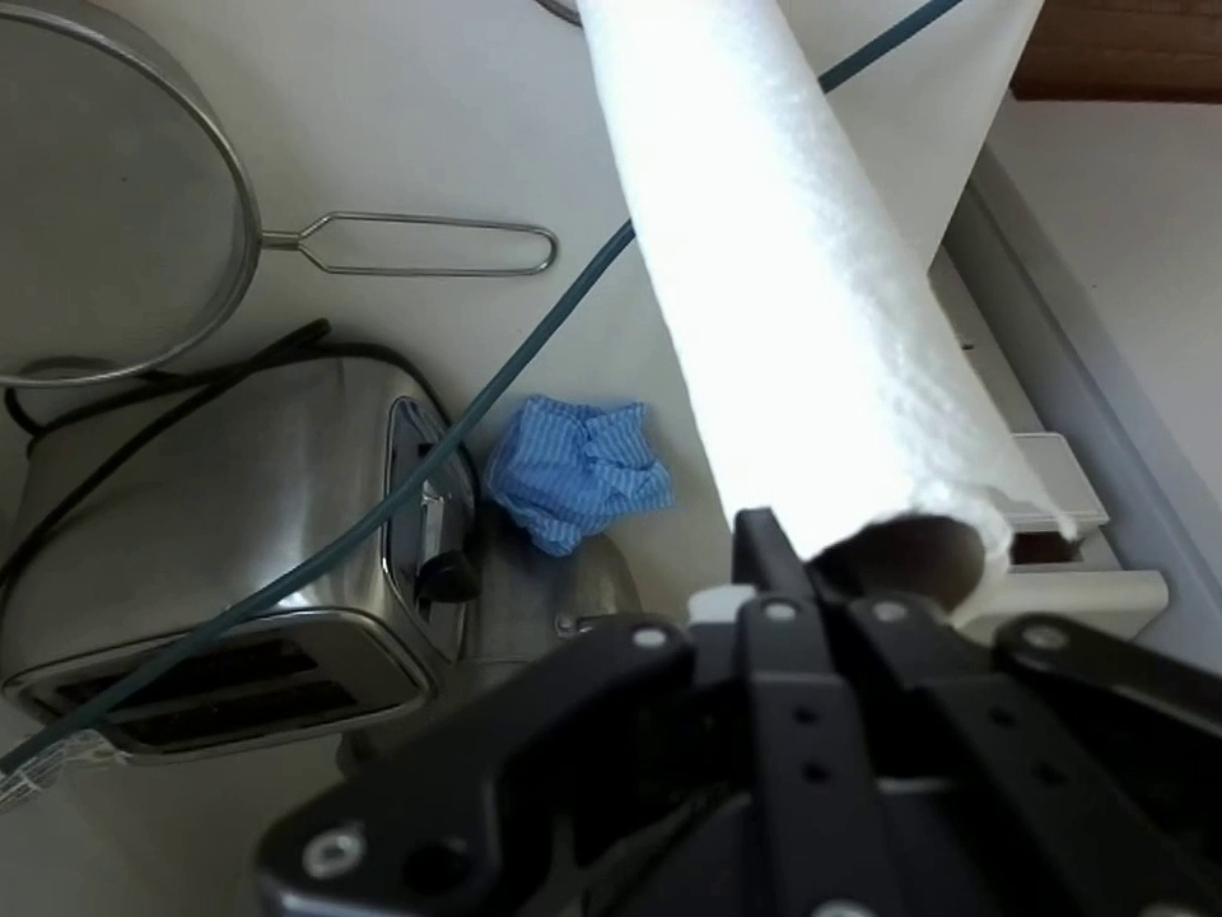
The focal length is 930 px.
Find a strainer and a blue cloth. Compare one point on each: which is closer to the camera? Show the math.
Strainer: pixel (28, 227), depth ~ 47.9 cm
Blue cloth: pixel (577, 473), depth ~ 62.3 cm
Comparison: 47.9 < 62.3
Closer: strainer
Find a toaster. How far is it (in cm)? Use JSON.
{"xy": [248, 485], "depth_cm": 50.6}
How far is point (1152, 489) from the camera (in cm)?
101.5
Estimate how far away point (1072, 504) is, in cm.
98.2
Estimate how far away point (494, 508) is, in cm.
66.6
